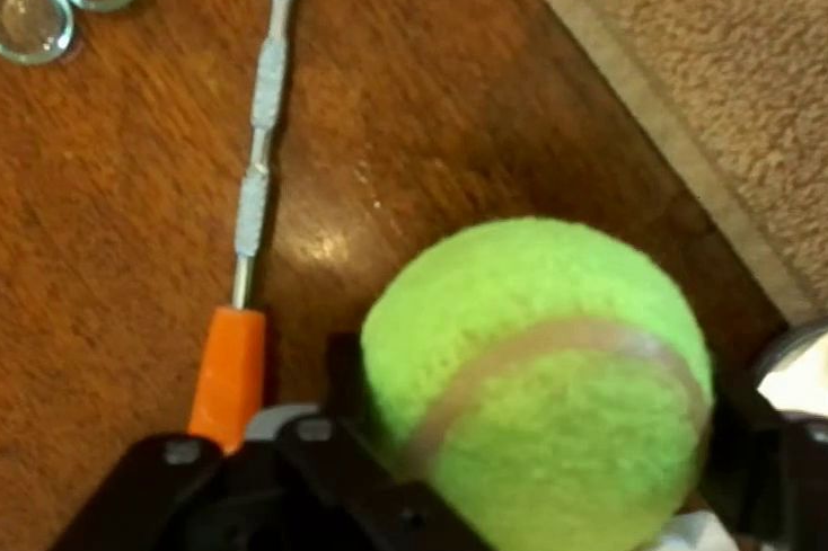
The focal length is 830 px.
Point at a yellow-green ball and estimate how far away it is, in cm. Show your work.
Location: (562, 467)
Endpoints: (408, 267), (686, 498)
Size in pixels = √((686 - 408)² + (498 - 267)²) = 361 px
Actual size ≈ 6.1 cm
Distance from the camera = focal length × actual size / size in pixels = 830 × 6.1 / 361 = 14.0 cm
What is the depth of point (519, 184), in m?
0.176
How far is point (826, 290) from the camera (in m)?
0.171
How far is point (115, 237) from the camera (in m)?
0.185
